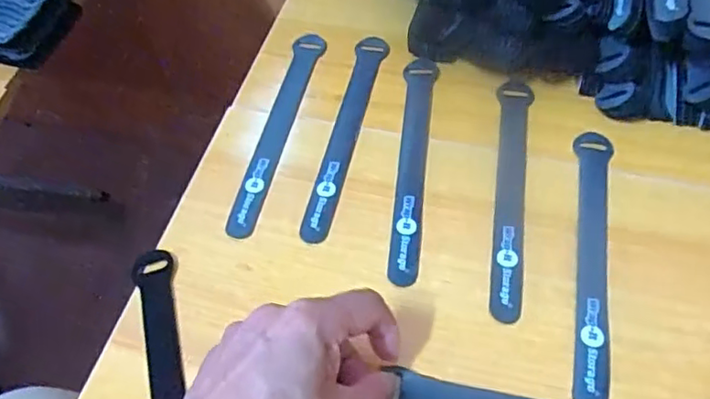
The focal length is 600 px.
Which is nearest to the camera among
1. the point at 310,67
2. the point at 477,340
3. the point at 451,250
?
the point at 477,340

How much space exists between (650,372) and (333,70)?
314mm

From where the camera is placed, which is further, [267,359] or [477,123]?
[477,123]

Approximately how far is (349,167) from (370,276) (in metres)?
0.092

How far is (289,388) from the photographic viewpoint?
262 mm

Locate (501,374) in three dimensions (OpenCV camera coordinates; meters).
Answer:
(0.084, 0.100, 0.342)

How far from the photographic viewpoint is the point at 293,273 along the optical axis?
1.271ft

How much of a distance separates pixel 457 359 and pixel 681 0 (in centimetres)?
28.4

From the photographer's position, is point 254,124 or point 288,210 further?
point 254,124

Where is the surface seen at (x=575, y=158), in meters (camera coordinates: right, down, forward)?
(0.156, -0.029, 0.425)

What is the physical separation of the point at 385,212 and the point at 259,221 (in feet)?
0.284

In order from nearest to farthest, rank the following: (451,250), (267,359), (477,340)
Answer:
(267,359)
(477,340)
(451,250)

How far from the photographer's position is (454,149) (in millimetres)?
440

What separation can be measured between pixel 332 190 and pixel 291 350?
167 mm

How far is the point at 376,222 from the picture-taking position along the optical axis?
0.404 m

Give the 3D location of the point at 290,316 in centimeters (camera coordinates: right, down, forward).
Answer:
(-3.0, 5.5, 28.4)

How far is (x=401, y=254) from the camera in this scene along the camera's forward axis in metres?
0.388

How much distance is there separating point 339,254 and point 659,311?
0.641ft

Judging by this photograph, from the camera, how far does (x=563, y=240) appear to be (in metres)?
0.390

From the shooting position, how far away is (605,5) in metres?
0.432

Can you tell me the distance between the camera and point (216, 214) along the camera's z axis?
0.414 metres

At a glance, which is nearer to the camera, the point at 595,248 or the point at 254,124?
the point at 595,248

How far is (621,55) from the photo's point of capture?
427 mm
